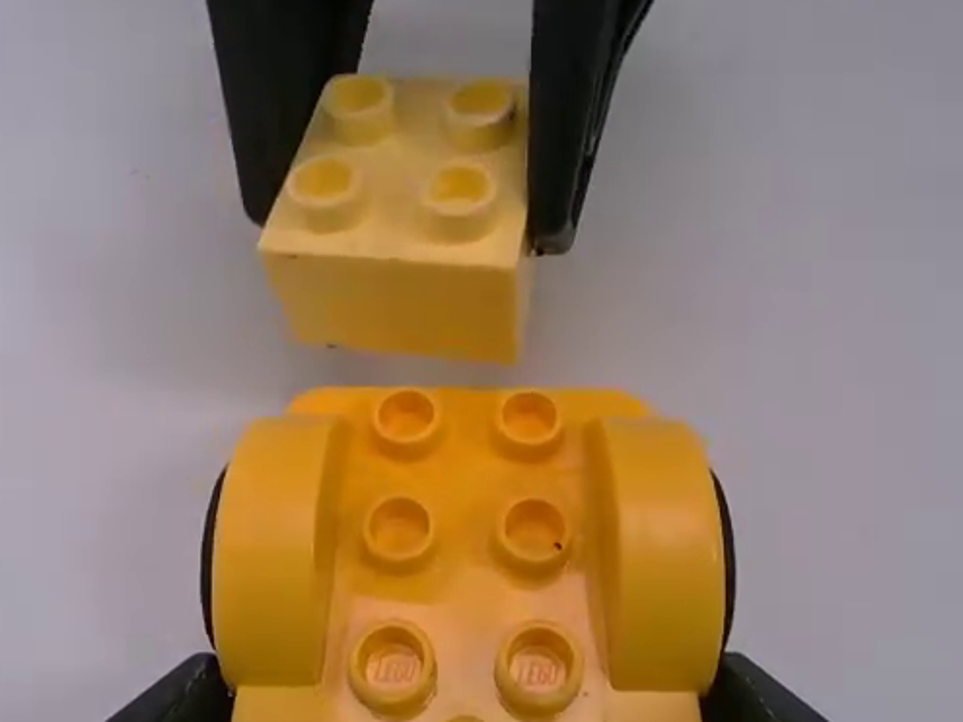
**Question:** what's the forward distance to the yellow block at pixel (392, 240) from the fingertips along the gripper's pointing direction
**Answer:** The along-axis distance from the fingertips to the yellow block at pixel (392, 240) works out to 1.0 inches.

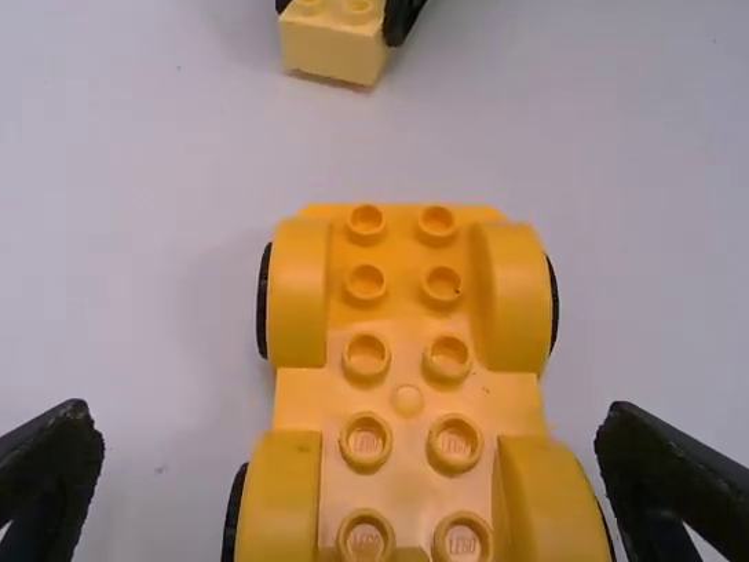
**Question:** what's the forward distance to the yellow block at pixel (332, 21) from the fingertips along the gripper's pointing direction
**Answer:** The along-axis distance from the fingertips to the yellow block at pixel (332, 21) works out to 4.4 inches.

